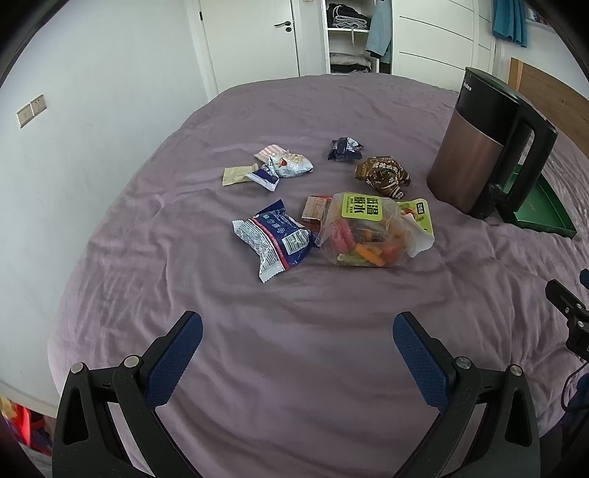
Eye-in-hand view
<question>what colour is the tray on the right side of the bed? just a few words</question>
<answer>dark green</answer>
<question>What depth would a depth sensor at the camera report for the dark blue wrapper @ (x=344, y=148)?</question>
<answer>About 34.4 centimetres</answer>
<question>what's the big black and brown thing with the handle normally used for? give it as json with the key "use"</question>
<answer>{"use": "holding and pouring drinks"}</answer>
<question>Distance of the blue-and-white packet @ (x=274, y=239) from the lens?</question>
<answer>About 22.8 centimetres</answer>
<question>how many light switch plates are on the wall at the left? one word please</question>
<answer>two</answer>
